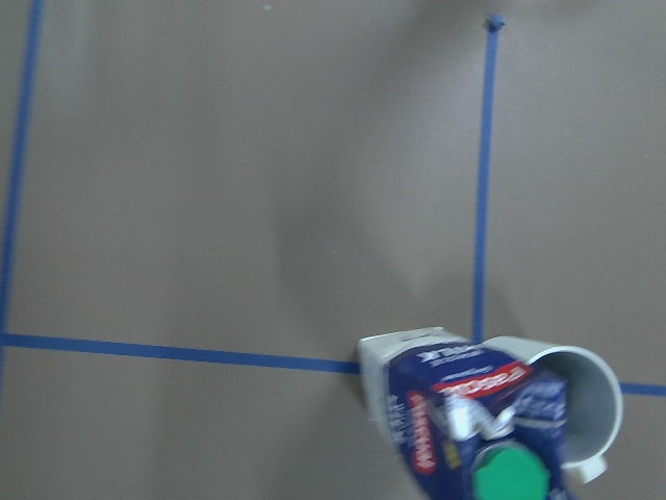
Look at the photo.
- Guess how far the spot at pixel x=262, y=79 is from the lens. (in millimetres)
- Its depth is about 420mm.
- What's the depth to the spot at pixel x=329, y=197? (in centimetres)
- It's about 42.0cm away.
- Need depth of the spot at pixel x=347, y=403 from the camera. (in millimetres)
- I'd estimate 411mm.
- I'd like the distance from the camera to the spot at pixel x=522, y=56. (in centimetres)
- Looks like 44.6cm.
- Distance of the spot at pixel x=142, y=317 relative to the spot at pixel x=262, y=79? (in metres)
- roughly 0.226m
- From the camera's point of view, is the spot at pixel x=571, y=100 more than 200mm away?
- yes
